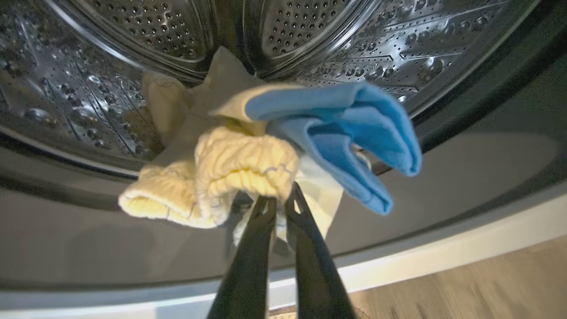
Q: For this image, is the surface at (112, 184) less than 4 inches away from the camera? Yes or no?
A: no
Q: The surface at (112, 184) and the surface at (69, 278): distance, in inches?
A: 2.7
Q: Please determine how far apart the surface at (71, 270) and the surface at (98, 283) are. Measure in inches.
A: 0.6
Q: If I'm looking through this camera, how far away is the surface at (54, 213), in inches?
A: 4.6
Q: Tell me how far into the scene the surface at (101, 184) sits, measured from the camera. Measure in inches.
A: 5.9
